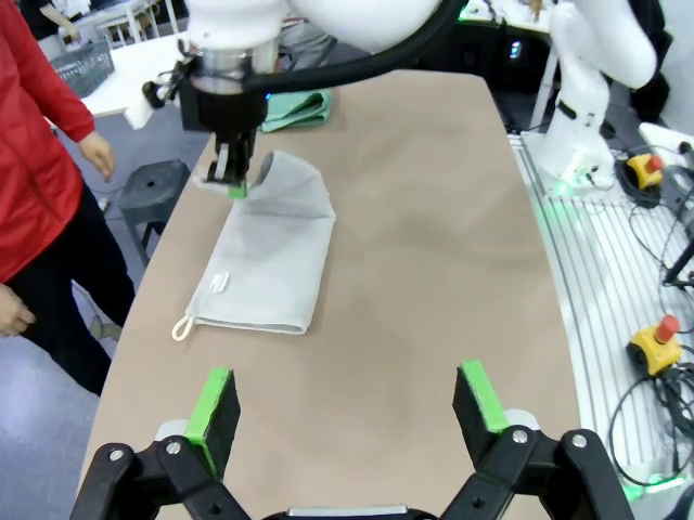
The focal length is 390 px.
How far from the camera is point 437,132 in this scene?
28.37 inches

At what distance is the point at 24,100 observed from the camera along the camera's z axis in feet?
1.740

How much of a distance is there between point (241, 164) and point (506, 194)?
43.0cm

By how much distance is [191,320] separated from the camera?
1.623 ft

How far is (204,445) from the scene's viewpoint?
97 mm

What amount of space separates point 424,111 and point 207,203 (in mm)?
474

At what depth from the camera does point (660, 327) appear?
1.633 ft

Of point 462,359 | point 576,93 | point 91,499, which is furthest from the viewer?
point 576,93

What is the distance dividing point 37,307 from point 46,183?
0.900 ft

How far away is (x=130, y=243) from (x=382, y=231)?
1.694 m

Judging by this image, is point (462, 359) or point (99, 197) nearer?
point (462, 359)

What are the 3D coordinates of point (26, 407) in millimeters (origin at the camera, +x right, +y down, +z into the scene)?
(-1439, 635, 1263)

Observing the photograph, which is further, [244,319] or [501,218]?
[501,218]

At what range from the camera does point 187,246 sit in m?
0.579

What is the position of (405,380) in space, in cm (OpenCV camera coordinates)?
(6.8, 13.1, 43.7)

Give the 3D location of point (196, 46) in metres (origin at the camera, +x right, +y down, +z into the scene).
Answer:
(-0.132, -0.195, 0.292)

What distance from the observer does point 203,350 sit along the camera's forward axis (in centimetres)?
47.1

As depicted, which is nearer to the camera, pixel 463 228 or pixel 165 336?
pixel 165 336

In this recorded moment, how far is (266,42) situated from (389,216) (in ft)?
1.118

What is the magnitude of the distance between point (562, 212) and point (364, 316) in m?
0.562

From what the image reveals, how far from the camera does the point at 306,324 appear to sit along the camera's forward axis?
0.485 metres

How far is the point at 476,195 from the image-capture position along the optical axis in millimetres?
611

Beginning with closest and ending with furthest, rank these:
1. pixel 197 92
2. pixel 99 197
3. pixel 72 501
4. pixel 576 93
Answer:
pixel 197 92 → pixel 576 93 → pixel 72 501 → pixel 99 197
